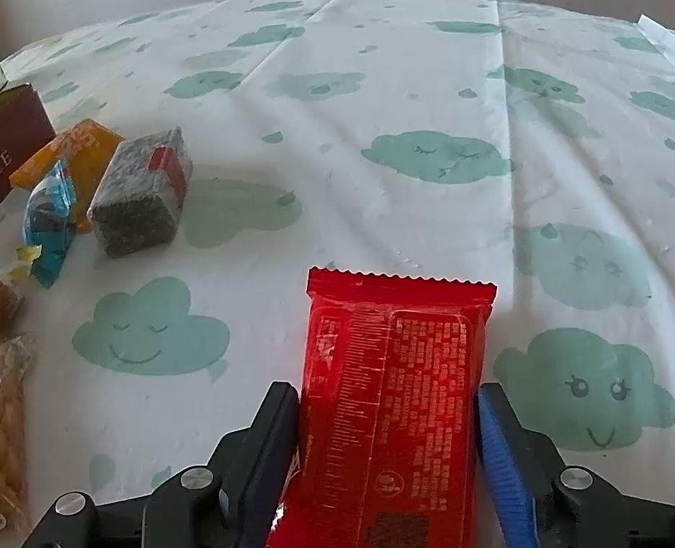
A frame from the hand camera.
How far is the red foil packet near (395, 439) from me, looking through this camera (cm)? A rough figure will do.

11 cm.

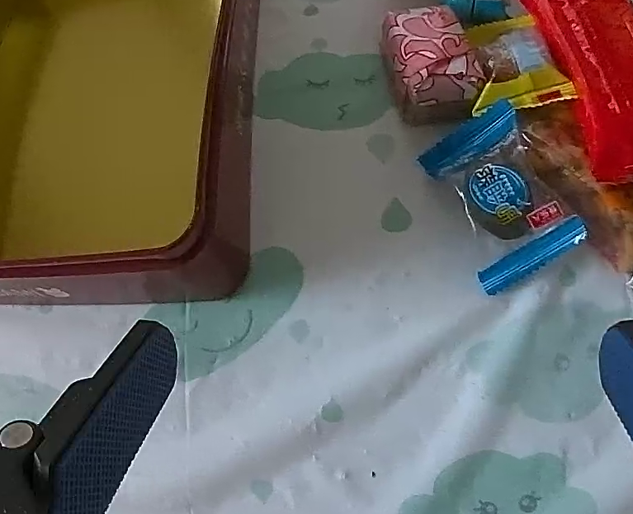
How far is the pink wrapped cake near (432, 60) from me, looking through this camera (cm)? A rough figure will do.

18 cm.

